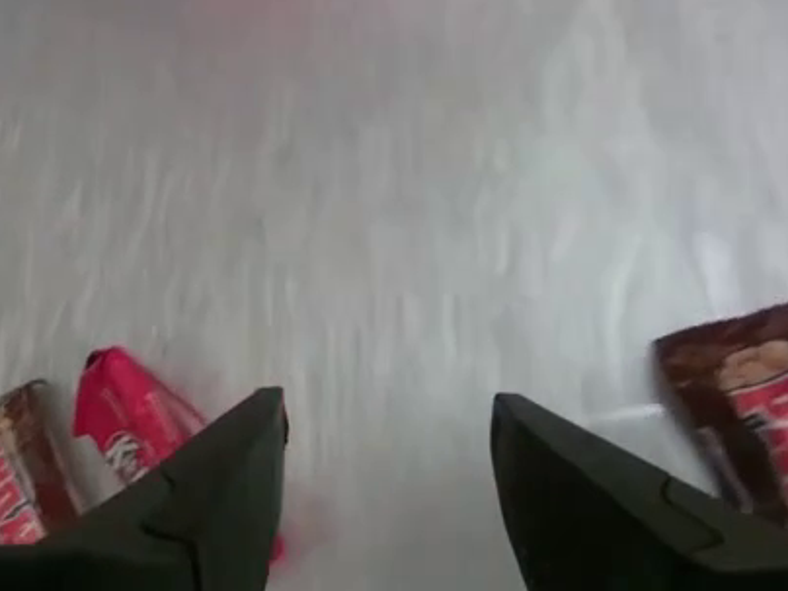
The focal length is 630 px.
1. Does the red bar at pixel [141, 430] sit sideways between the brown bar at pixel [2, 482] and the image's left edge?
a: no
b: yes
a
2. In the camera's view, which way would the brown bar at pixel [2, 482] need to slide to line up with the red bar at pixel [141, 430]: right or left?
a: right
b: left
a
